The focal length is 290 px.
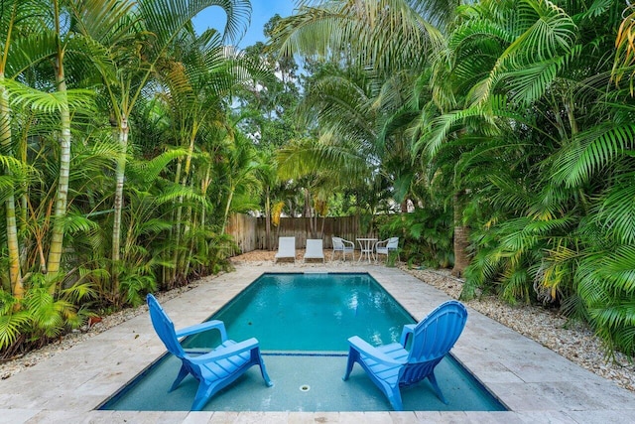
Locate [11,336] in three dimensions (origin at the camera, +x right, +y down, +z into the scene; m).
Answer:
(-2.84, 1.15, 2.71)

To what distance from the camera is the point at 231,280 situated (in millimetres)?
7055

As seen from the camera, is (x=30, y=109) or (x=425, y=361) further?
(x=30, y=109)

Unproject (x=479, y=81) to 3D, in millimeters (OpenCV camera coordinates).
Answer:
(2035, -1630, 3670)

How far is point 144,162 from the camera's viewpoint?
4.50 metres

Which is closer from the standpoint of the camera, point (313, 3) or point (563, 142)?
point (563, 142)

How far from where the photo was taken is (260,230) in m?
14.7

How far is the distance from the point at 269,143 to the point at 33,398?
579 inches

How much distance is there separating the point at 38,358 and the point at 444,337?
3798 millimetres

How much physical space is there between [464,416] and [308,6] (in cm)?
556

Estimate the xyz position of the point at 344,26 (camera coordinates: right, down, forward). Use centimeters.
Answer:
(45, -305, 481)

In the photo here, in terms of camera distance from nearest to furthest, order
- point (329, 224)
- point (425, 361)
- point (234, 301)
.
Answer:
point (425, 361)
point (234, 301)
point (329, 224)

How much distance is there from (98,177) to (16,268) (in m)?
1.28

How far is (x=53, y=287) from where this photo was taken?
3.16m

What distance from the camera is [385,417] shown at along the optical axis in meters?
2.03

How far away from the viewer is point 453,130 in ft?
17.4

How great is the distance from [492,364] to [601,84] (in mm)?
3110

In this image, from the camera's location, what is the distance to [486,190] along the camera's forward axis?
173 inches

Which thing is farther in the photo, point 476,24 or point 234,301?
point 234,301

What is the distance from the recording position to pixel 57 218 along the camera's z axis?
10.2 ft

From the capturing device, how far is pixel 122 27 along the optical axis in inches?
155

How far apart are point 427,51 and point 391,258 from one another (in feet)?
19.3

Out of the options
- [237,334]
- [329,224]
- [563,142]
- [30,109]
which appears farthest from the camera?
[329,224]
